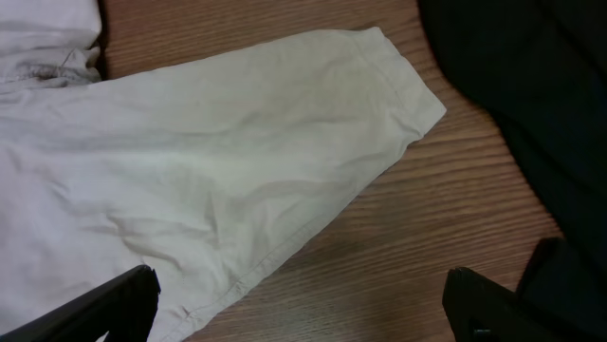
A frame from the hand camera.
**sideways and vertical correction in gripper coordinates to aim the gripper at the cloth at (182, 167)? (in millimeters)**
Go 109 mm left and 43 mm down.

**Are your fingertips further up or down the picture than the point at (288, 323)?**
The fingertips are further up in the picture.

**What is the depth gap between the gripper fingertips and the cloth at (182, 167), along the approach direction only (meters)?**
Roughly 0.182 m.

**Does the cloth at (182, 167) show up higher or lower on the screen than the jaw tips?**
The cloth at (182, 167) is higher in the image.

